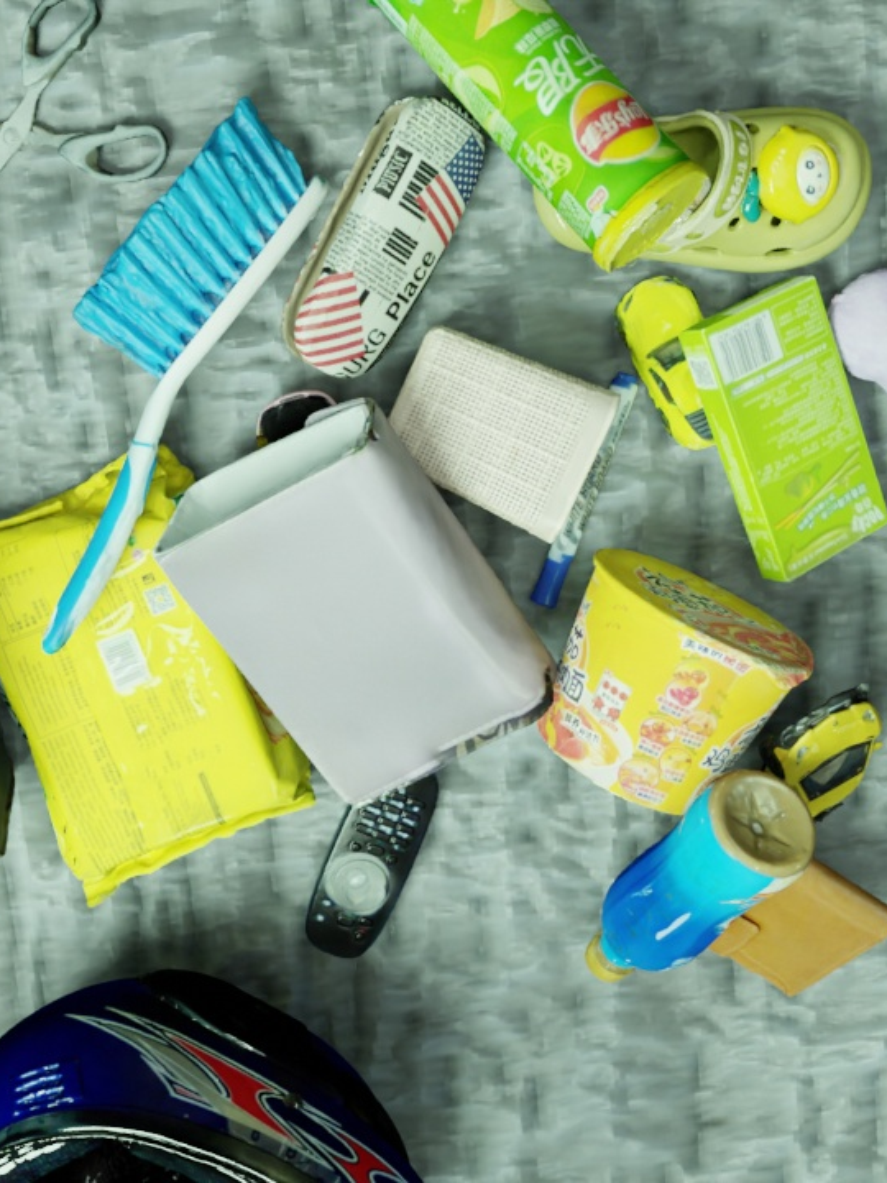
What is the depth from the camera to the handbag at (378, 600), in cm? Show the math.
Edges: (246, 454), (456, 756)
Physical span parallel to the image plane: about 20.3 cm
Span in the image = sqrt((456 - 246)^2 + (756 - 454)^2) = 368 px
Focal length: about 1510 px
Distance from the camera = focal length * physical span / span in the image = 1510 * 20.3 / 368 = 83.3 cm
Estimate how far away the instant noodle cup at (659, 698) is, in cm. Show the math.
Edges: (594, 559), (814, 669)
Physical span parallel to the image plane: about 14.1 cm
Span in the image = sqrt((814 - 594)^2 + (669 - 559)^2) = 246 px
Distance from the camera = focal length * physical span / span in the image = 1510 * 14.1 / 246 = 86.5 cm
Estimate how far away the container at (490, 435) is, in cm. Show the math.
Edges: (403, 381), (591, 469)
Physical span parallel to the image plane: about 11.7 cm
Span in the image = sqrt((591 - 403)^2 + (469 - 381)^2) = 208 px
Distance from the camera = focal length * physical span / span in the image = 1510 * 11.7 / 208 = 84.9 cm
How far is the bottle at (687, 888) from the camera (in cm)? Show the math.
Edges: (587, 962), (799, 796)
Physical span parallel to the image plane: about 15.4 cm
Span in the image = sqrt((799 - 587)^2 + (962 - 796)^2) = 269 px
Distance from the camera = focal length * physical span / span in the image = 1510 * 15.4 / 269 = 86.4 cm
